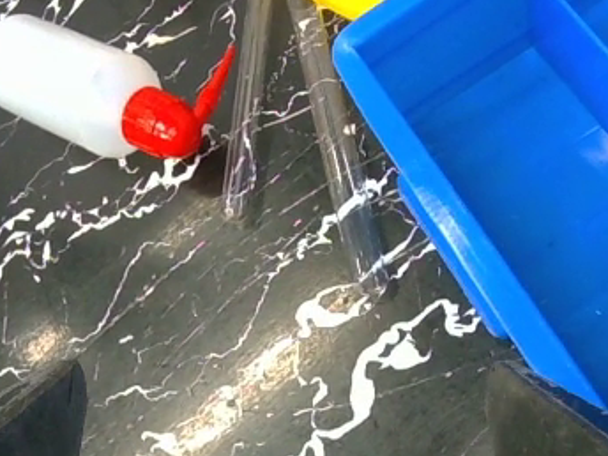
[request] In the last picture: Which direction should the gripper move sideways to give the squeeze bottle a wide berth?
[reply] right
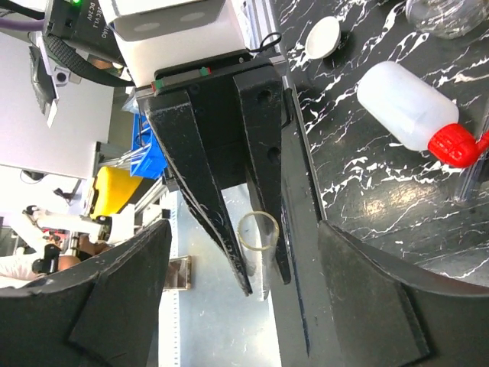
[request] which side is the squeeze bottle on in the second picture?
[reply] right
